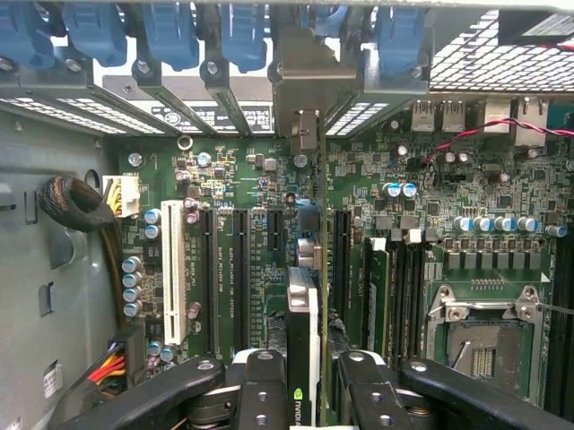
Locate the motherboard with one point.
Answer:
(250, 179)
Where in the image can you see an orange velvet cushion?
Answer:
not in this picture
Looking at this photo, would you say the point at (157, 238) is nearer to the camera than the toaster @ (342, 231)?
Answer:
no toaster in this image
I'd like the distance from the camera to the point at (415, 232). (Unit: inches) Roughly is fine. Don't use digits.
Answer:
eight inches
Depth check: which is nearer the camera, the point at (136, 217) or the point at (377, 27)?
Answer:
the point at (377, 27)
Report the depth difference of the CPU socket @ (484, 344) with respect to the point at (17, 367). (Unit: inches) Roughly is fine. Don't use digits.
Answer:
three inches
